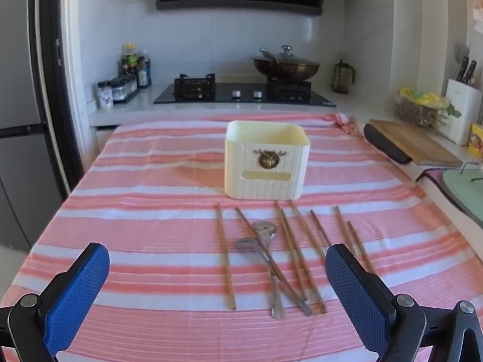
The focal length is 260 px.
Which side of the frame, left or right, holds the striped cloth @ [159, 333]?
left
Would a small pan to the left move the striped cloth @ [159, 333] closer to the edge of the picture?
no
